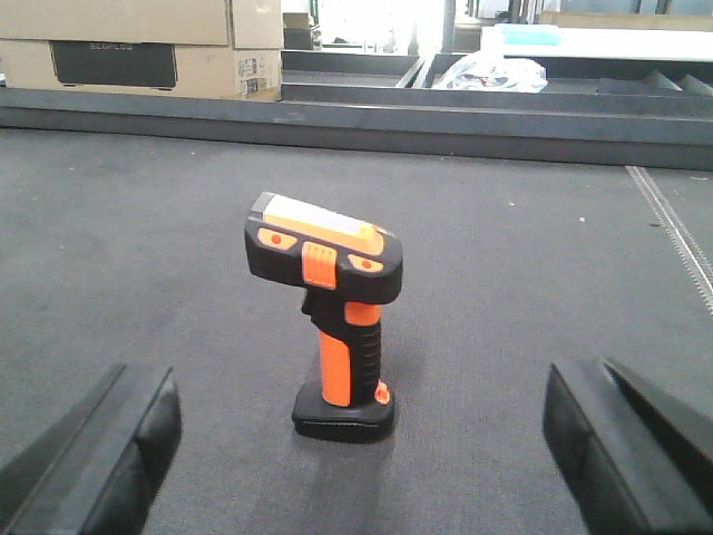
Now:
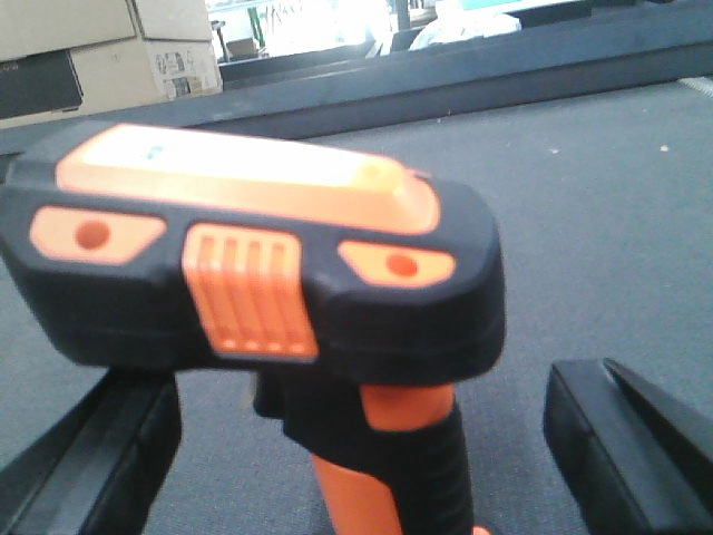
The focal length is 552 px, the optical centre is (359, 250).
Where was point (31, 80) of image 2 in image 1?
[140, 61]
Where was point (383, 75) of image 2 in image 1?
[407, 116]
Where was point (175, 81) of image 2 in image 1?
[248, 82]
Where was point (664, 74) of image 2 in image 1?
[615, 159]
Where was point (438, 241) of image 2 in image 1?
[379, 258]
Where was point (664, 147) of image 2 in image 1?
[582, 218]
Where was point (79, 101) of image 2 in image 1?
[173, 85]
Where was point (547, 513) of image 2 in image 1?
[419, 397]
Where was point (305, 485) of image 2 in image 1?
[304, 366]
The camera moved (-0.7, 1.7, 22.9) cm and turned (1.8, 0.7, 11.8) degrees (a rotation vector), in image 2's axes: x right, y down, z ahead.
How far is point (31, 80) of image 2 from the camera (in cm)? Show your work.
In image 1: (140, 61)
Lens distortion: small
Without the rotation = (140, 61) rotated by (-1.8, -0.7, -11.8) degrees = (102, 128)
Disparity in x = 102 − 31 = 71 px
Pixels from centre = 102 − 359 = -257 px
Depth = (focal length × move right − pixels from centre × move ahead) / disparity = (552 × (-0.7) − (-257) × 22.9) / 71 = (-386.4 − (-5885.3)) / 71 = 5498.9 / 71 = 77.4 cm
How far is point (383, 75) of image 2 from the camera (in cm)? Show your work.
In image 1: (407, 116)
Lens distortion: small
Without the rotation = (407, 116) rotated by (-1.8, -0.7, -11.8) degrees = (374, 128)
Disparity in y = 128 − 75 = 53 px
Pixels from centre = 128 − 250 = -122 px
Depth = (focal length × move down − pixels from centre × move ahead) / disparity = (552 × 1.7 − (-122) × 22.9) / 53 = (938.4 − (-2793.8)) / 53 = 3732.2 / 53 = 70.4 cm
